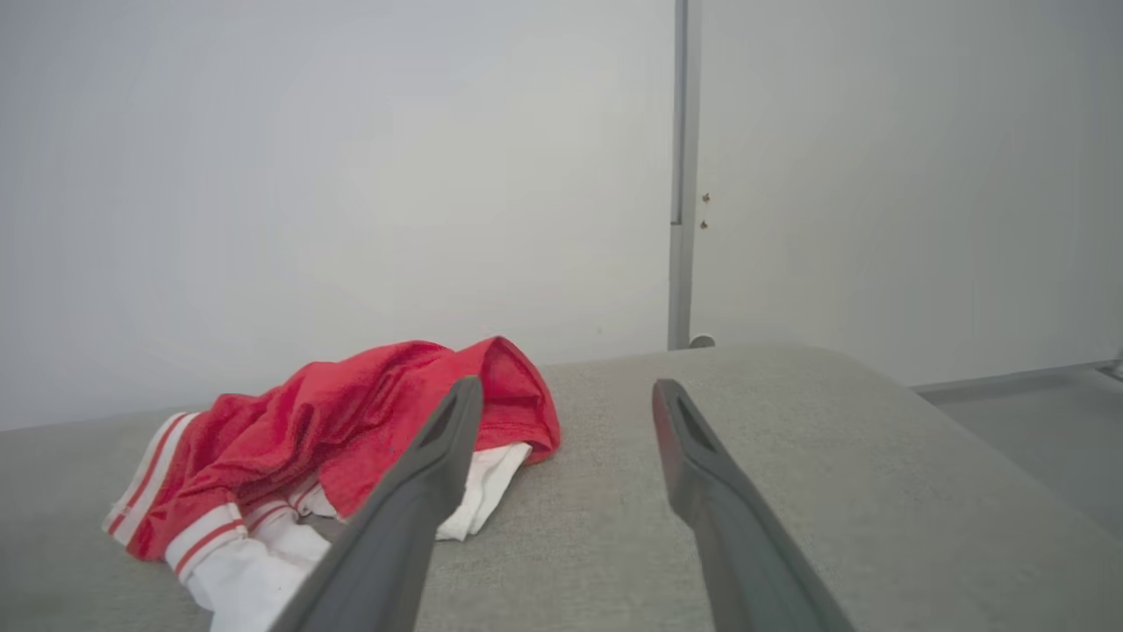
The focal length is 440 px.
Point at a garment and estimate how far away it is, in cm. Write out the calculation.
Position in the image: (294, 444)
Opposite edges: (103, 524), (538, 373)
Apparent size = sqrt((538 - 103)^2 + (524 - 373)^2) = 460 px
Real size: about 27.8 cm
Distance = focal length * real size / apparent size = 440 * 27.8 / 460 = 26.6 cm
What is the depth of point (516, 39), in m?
0.484
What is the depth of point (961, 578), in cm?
20.8
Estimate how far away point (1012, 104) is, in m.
0.612
